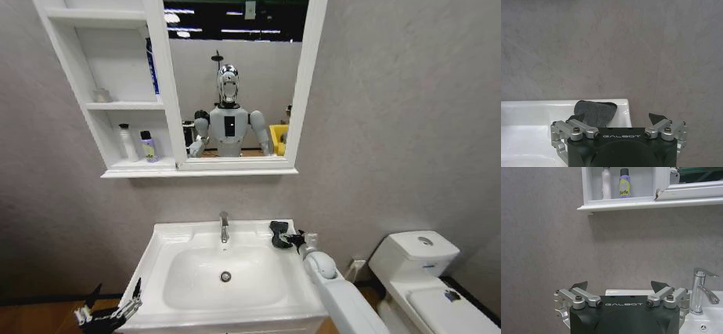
The camera sees the tap @ (702,289) at a depth of 20.1 in.
From the lens, the spot at pixel (697,242) is about 23.6 in away.
The spot at pixel (573,174) has a depth from the camera of 25.0 in.
From the lens, the spot at pixel (546,187) is about 26.0 in away.
